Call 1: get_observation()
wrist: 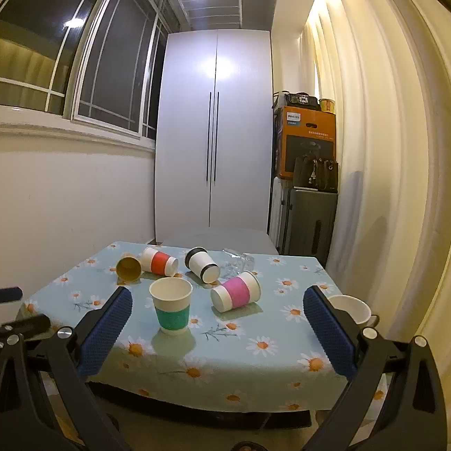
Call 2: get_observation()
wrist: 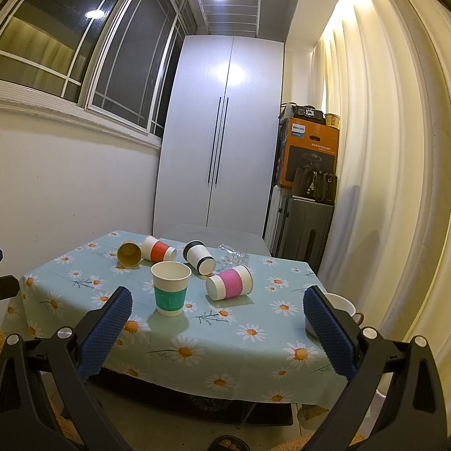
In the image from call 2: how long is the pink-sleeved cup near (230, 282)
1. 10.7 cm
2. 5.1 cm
1

